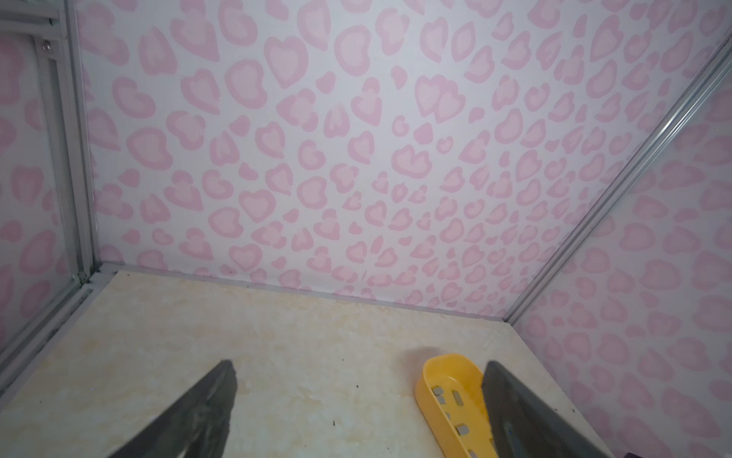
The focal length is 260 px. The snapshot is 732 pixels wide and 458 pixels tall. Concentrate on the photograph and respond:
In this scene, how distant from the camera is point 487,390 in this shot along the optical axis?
90mm

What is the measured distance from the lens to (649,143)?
662mm

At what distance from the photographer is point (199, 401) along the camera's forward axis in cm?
7.4

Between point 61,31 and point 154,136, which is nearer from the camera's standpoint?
point 61,31

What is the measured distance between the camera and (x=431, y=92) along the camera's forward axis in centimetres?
52.1

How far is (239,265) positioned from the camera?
0.612 metres

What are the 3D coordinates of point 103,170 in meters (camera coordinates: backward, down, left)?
(-0.464, -0.099, 0.460)

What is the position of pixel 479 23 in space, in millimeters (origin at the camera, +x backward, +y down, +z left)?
(-483, -361, -233)

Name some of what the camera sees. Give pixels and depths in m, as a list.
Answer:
- tray (448, 372): 0.586 m

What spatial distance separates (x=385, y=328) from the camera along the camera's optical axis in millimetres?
656

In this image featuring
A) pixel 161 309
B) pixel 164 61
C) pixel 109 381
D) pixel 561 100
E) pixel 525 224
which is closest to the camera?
pixel 109 381

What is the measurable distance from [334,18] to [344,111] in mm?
137

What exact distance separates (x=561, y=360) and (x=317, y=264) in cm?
78.6

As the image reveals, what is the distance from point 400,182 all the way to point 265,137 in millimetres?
305

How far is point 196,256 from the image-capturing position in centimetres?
58.0

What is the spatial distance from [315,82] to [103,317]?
0.532 meters

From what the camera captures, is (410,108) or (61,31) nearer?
(61,31)

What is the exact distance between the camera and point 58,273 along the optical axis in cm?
47.5
